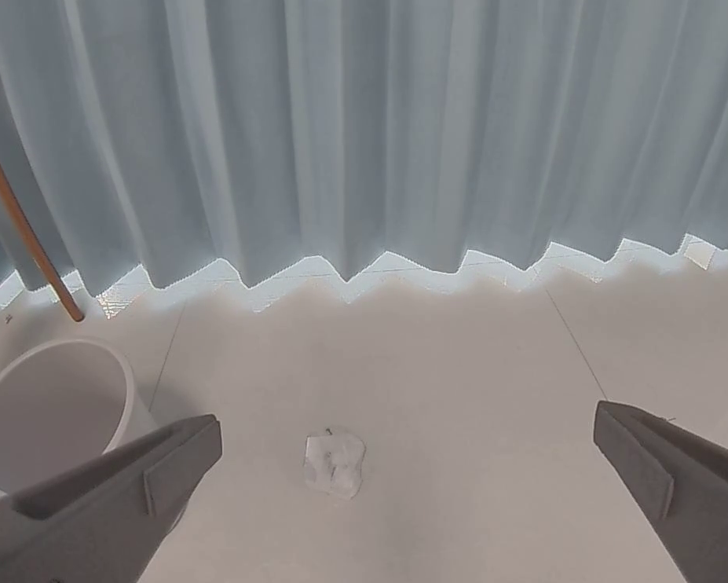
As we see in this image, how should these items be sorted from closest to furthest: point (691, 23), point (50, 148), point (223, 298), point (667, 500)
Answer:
point (667, 500) → point (691, 23) → point (50, 148) → point (223, 298)

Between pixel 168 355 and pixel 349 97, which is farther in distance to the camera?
pixel 168 355

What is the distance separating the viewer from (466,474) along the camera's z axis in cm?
57.1

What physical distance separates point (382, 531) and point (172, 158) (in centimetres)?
70.6

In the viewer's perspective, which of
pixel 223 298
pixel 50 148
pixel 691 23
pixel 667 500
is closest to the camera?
pixel 667 500

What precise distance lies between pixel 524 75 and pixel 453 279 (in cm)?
45.5

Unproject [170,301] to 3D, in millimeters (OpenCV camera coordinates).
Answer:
(-430, 31, 878)

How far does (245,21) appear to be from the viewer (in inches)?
20.92

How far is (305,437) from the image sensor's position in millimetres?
640

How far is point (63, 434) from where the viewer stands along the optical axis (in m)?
0.522

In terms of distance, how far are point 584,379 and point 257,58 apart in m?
0.778

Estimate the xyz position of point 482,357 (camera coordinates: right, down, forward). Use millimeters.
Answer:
(213, 124, 725)

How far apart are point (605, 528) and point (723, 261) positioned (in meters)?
0.817

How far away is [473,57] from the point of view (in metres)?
0.531

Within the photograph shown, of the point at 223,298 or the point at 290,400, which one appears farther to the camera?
the point at 223,298

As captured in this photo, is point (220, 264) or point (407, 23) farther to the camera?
point (220, 264)

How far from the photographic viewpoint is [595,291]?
0.816m

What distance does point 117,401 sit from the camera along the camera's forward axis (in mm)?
543

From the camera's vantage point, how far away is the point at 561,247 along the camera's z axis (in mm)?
928

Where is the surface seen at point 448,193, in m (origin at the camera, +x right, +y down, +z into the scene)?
(0.159, -0.182, 0.737)

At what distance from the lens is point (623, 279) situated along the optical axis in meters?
0.833

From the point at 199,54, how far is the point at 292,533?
691 mm

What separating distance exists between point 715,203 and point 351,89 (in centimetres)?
83.3
